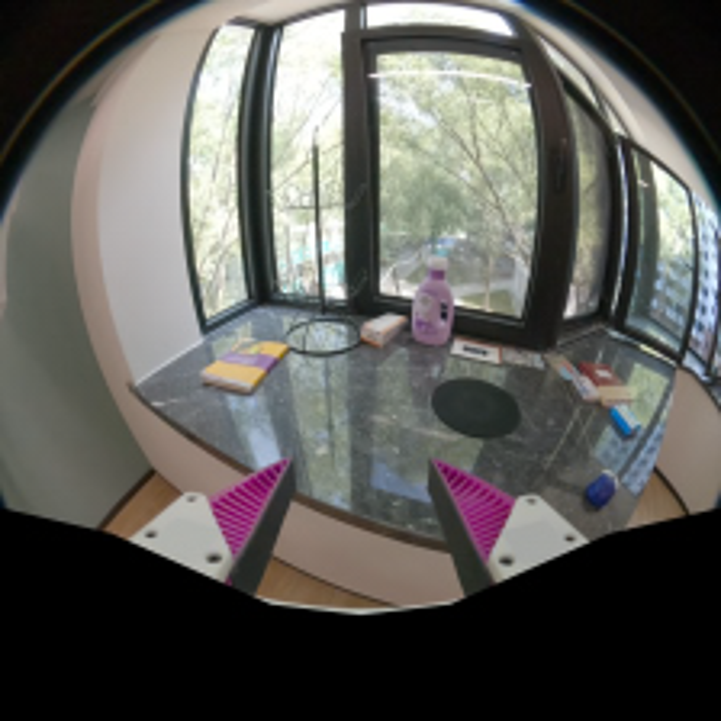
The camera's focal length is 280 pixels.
Query: Who's closer to the camera, the spot at pixel (214,304) or the pink bottle near (432,307)?
Result: pink bottle near (432,307)
Query: From where this photo was taken, how far away is the spot at pixel (329,494)? Give it in centimetres. Leave out the unit.
Result: 42.1
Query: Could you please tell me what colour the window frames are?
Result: The window frames are black.
Query: Work out how far the round black mat near (477,407) is from the camera's viewpoint. Give it in centimetres. Leave out the unit.
Result: 60.7
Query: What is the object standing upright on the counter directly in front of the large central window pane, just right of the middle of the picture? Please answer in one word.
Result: Bottle
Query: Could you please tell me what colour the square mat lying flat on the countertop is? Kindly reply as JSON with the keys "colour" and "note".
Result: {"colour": "black", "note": "The mat is round, not square."}
